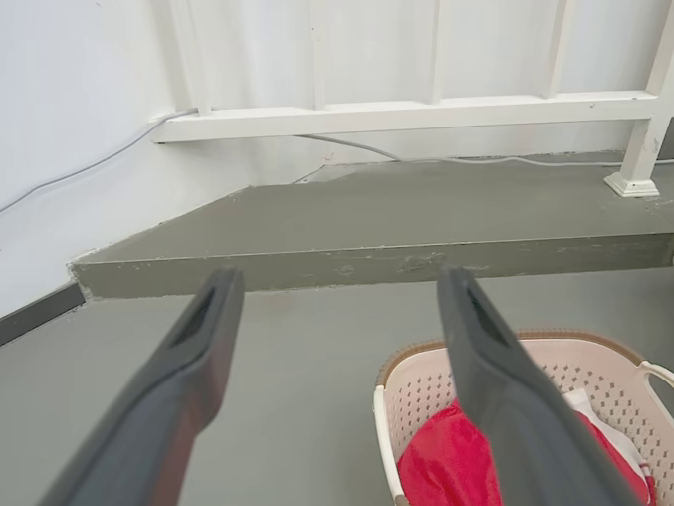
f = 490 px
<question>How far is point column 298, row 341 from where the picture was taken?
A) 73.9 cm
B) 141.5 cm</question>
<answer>A) 73.9 cm</answer>
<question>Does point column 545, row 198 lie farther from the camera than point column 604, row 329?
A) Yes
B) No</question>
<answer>A) Yes</answer>
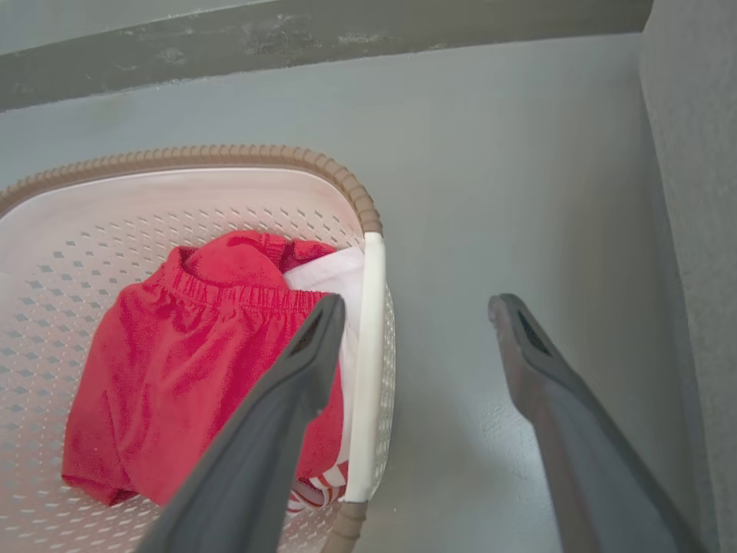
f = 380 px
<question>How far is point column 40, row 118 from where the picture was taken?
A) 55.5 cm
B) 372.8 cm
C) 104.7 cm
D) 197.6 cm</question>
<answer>A) 55.5 cm</answer>
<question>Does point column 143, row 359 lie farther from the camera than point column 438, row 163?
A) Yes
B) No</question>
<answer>B) No</answer>
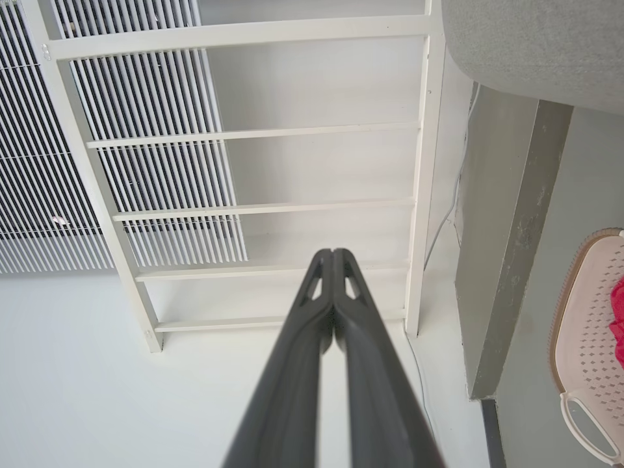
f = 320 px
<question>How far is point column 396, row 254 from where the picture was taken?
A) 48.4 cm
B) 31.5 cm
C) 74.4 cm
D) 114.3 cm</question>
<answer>D) 114.3 cm</answer>
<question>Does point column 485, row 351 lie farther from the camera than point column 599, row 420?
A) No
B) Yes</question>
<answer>B) Yes</answer>
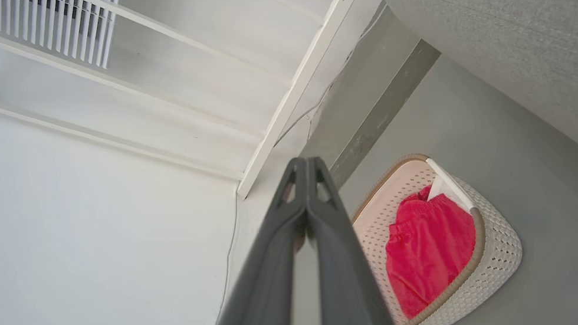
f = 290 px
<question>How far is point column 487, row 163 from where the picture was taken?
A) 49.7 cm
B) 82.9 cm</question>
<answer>A) 49.7 cm</answer>
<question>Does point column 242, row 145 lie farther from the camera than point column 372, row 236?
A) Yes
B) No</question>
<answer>A) Yes</answer>
